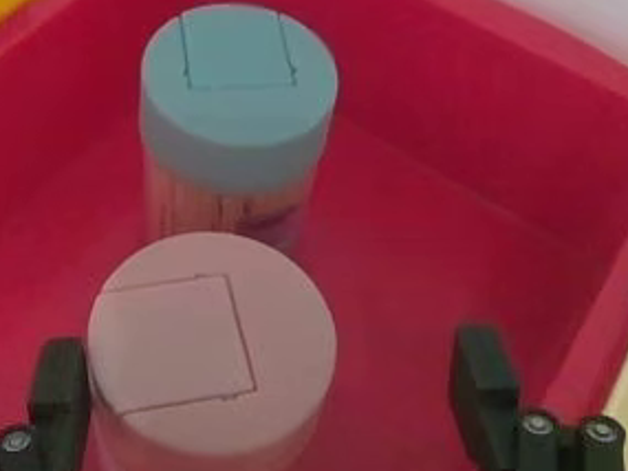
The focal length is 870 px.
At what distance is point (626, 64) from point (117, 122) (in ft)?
0.542

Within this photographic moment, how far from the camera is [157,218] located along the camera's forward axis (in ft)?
0.763

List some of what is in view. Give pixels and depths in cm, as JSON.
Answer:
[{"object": "red bin", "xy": [558, 113], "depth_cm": 26.1}, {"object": "pink-lidded jar", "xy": [208, 351], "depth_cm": 17.0}]

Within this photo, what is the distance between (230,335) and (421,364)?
10.3cm

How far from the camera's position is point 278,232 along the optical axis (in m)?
0.233

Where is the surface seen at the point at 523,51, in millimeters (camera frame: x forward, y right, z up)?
(255, 60, 54)

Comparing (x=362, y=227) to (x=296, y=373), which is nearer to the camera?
(x=296, y=373)

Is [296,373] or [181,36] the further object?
[181,36]

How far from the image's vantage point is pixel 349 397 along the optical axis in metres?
0.253

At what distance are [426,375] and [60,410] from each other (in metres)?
0.130

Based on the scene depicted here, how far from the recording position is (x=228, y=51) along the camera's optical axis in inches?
8.26

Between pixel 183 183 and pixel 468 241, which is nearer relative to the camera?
pixel 183 183

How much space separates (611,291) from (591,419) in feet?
0.185

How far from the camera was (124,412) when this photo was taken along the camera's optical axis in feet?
0.536

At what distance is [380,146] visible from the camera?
0.988 feet

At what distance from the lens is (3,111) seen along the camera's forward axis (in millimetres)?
230

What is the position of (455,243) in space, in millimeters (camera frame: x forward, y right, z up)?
(285, 45, -2)

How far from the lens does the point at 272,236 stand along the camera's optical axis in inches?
9.13
